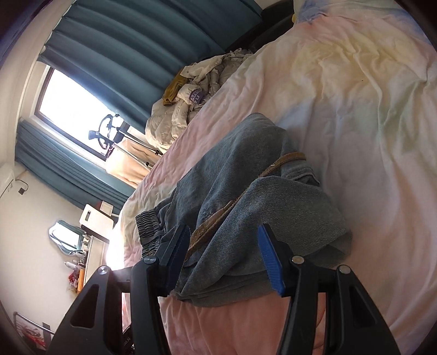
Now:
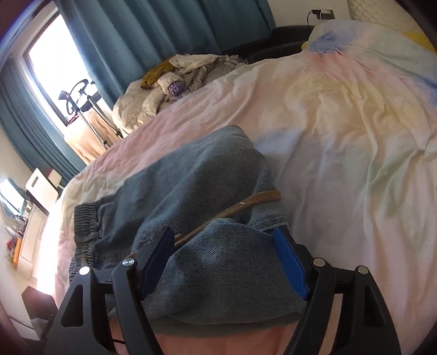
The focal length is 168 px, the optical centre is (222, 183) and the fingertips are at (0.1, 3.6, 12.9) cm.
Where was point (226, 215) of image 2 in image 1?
[261, 176]
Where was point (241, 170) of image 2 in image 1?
[267, 144]
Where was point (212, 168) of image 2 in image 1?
[244, 148]
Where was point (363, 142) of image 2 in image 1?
[367, 91]
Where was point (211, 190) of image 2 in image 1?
[248, 165]
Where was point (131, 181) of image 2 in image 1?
[183, 181]
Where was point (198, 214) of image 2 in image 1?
[241, 185]
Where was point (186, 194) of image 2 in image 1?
[230, 171]
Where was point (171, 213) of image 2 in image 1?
[222, 188]
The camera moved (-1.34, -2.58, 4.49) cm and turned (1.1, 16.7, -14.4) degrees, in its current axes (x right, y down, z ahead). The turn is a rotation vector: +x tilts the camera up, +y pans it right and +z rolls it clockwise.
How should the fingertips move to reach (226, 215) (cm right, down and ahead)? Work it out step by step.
In image 1: (261, 176)
Lens distortion: small
Without the rotation = (261, 176) rotated by (-1.1, -16.7, 14.4) degrees = (212, 183)
Shift in y = 183 - 215 = -32 px
Pixels from centre = 183 - 183 = 0 px
Depth = (focal length · move down - pixels from centre · move ahead) / shift = (168 · (-2.58) - 0 · 4.49) / (-32) = (-433.44 - 0) / (-32) = -433.44 / (-32) = 13.5 cm
Right of the camera = (x - centre x) · depth / focal length = (226 - 222) · 13.5 / 168 = 0.3 cm
Down from the camera = (y - centre y) · depth / focal length = (215 - 183) · 13.5 / 168 = 2.6 cm
Offset = (right, down, depth) - fingertips = (0.3, 2.6, 13.5) - (0.1, 3.6, 12.9) = (0.2, -1.0, 0.6) cm
Is that point where the fingertips would close? maybe
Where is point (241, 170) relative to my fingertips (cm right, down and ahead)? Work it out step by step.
In image 1: (267, 144)
Lens distortion: too large to triangulate
Depth ≈ 17.9 cm
Right of the camera = (x - centre x) · depth / focal length = (241 - 222) · 17.9 / 168 = 2.0 cm
Down from the camera = (y - centre y) · depth / focal length = (170 - 183) · 17.9 / 168 = -1.4 cm
Offset = (right, down, depth) - fingertips = (2.0, -1.4, 17.9) - (0.1, 3.6, 12.9) = (1.9, -5.0, 5.0) cm
Is that point where the fingertips would close? no
